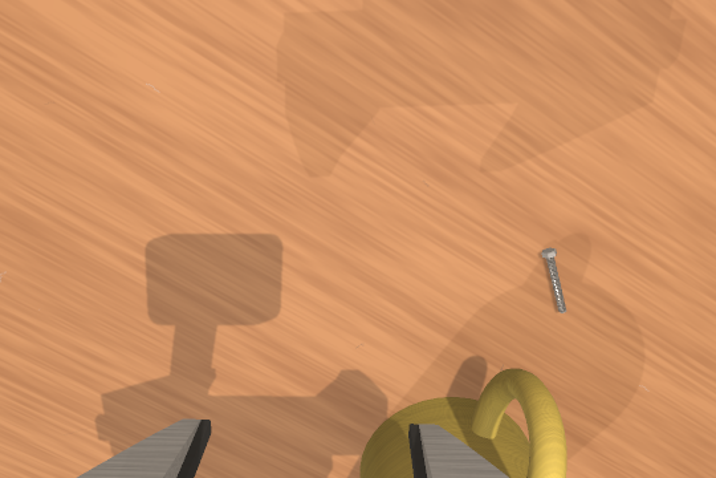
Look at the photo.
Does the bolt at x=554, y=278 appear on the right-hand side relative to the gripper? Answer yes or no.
Yes

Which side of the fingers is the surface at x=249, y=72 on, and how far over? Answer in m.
Left by 0.025 m

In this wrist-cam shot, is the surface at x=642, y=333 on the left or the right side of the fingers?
Right

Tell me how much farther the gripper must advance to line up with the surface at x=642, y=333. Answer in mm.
~78 mm

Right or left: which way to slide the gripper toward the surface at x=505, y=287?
Right

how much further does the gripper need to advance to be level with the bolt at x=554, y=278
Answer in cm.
~7.4 cm

